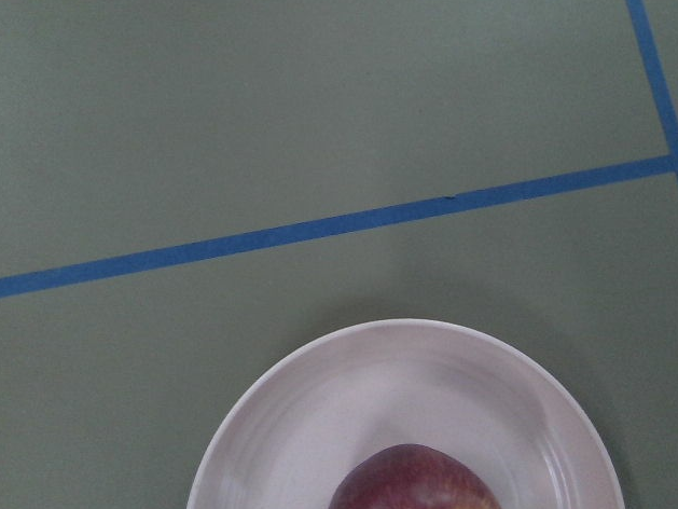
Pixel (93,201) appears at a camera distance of 10 inches.
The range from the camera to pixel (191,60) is 11 inches.
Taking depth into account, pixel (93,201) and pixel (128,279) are 2 inches apart.
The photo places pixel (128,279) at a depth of 10 inches.
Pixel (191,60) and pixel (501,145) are 7 inches apart.
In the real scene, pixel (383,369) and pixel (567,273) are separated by 4 inches, point to point.
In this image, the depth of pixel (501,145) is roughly 11 inches.
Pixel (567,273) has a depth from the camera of 10 inches.
